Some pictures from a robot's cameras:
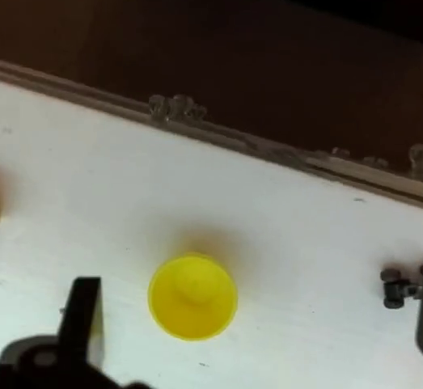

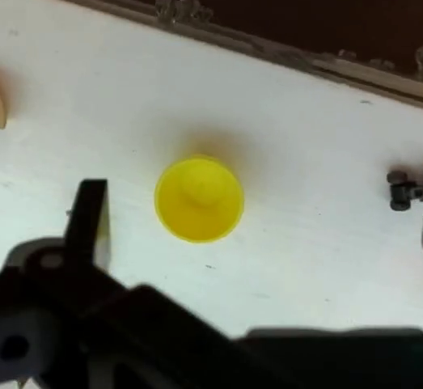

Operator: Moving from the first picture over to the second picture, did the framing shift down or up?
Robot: down
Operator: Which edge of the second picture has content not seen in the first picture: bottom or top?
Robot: bottom
